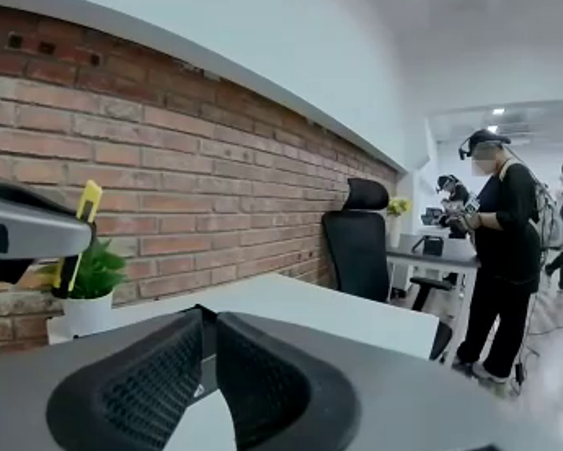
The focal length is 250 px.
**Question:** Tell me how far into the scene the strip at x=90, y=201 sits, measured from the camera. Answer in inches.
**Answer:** 5.6 in

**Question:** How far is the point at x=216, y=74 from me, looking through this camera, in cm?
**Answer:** 67.9 cm

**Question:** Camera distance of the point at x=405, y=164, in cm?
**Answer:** 275.9 cm

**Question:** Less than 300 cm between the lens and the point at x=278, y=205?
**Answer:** Yep

